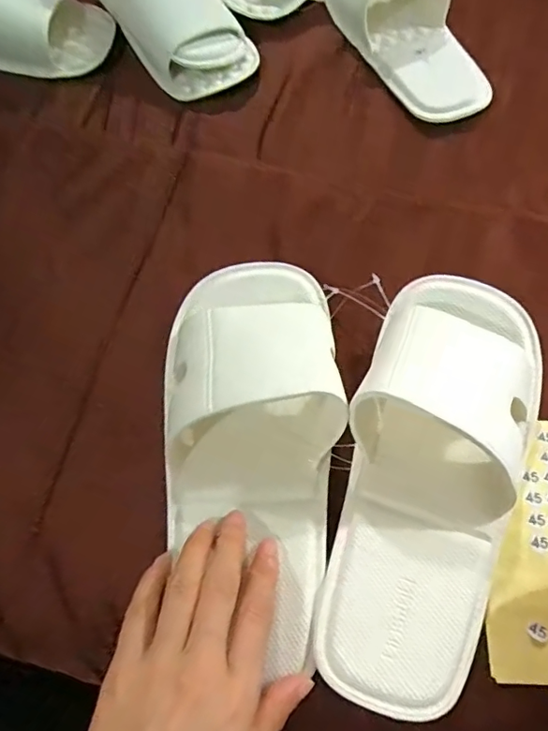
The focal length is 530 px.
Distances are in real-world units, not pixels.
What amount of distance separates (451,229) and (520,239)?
5.5cm

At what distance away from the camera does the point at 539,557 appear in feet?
1.016

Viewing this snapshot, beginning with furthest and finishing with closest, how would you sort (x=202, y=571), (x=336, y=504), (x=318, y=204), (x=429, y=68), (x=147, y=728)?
(x=429, y=68)
(x=318, y=204)
(x=336, y=504)
(x=202, y=571)
(x=147, y=728)

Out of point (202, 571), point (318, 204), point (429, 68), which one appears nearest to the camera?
point (202, 571)

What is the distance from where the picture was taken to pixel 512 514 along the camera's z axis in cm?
31.6

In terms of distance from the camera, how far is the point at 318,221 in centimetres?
44.4

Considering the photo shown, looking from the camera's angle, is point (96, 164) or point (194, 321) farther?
point (96, 164)

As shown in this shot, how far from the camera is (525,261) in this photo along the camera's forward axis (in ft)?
1.353

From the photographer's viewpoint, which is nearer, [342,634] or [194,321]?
[342,634]

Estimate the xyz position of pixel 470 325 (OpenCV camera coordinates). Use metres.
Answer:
(0.131, -0.026, 0.348)

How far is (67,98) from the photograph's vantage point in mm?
527

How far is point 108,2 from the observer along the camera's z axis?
529 mm

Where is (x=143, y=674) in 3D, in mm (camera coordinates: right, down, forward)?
(-61, 145, 245)

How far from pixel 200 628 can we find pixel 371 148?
1.345 feet

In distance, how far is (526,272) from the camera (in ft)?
1.339

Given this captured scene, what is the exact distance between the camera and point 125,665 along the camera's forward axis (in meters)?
0.249

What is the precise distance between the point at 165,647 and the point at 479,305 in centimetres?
27.8

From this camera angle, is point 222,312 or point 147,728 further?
point 222,312

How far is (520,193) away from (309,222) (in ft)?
0.593

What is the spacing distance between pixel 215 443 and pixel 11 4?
1.385 ft

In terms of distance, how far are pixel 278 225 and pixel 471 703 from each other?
0.362 meters

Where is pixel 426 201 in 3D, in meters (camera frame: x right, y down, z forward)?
(0.130, -0.138, 0.452)

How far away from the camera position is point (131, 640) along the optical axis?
0.849 ft
